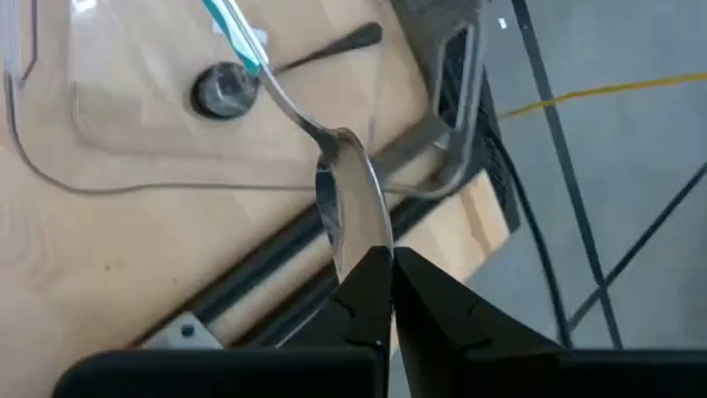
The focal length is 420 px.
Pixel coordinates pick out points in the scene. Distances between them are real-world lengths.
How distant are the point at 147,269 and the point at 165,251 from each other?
0.018m

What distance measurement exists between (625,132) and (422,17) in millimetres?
2293

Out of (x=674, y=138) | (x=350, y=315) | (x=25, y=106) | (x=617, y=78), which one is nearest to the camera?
(x=350, y=315)

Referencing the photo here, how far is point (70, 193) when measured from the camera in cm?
26.9

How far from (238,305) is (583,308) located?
241.2cm

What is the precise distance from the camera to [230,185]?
12.64 inches

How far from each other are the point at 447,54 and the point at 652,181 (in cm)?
263.6

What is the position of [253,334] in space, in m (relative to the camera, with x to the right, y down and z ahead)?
(-0.082, 0.111, 0.341)

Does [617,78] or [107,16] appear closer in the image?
[107,16]

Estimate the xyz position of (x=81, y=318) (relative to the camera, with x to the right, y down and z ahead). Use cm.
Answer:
(-19.0, 8.4, 28.6)

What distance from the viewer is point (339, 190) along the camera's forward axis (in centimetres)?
12.0

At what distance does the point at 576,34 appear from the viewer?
1.843 m

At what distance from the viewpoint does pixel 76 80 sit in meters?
0.258

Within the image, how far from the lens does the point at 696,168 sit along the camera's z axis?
2679 millimetres

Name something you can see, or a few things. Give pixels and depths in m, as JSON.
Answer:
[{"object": "teal handle", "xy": [239, 38], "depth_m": 0.124}]

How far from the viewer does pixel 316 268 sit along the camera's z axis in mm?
364

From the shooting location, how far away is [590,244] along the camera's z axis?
218.7 cm

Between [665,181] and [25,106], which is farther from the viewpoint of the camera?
[665,181]
